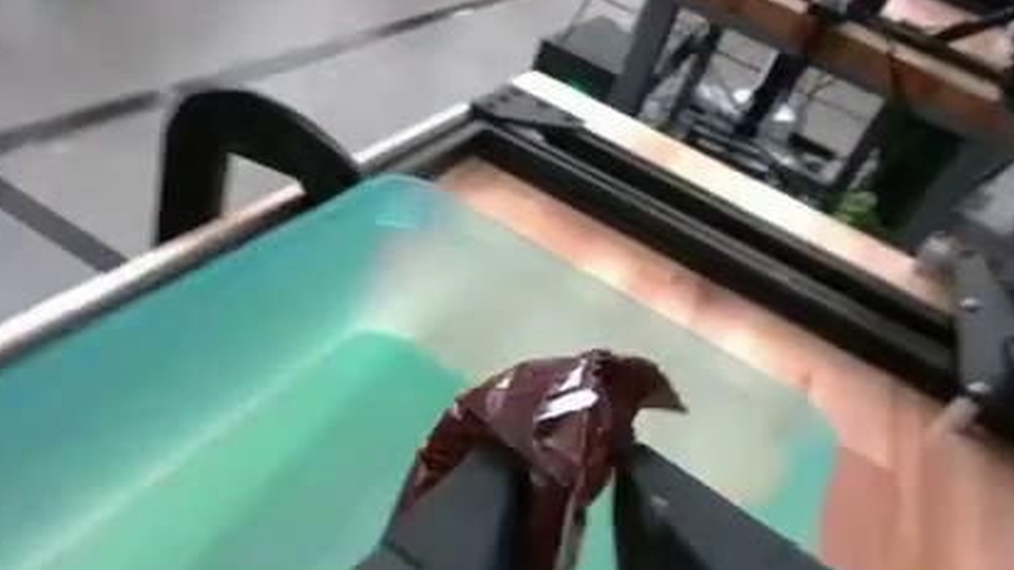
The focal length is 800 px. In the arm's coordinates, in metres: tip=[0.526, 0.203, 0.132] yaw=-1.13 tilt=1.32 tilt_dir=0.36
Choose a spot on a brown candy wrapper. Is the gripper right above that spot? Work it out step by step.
Brown candy wrapper: pixel (556, 409)
Where the gripper would land: (571, 484)
Offset right in the picture ≈ -0.007 m
Offset up in the picture ≈ -0.001 m
Picture right, in the arm's axes = (cos(yaw), sin(yaw)) = (cos(-1.13), sin(-1.13)) = (0.427, -0.904)
Picture up, in the arm's axes = (-sin(yaw), cos(yaw)) = (0.904, 0.427)
Move = offset right × picture right + offset up × picture up = -0.007 × (0.427, -0.904) + (-0.001) × (0.904, 0.427) = (-0.004, 0.006) m
New position = tip + move = (0.526, 0.203) + (-0.004, 0.006) = (0.522, 0.209) m
Distance to move = √((-0.004)² + 0.006²) = 0.007 m
Lined up (within 0.02 m)? 0.007 < 0.02, so yes
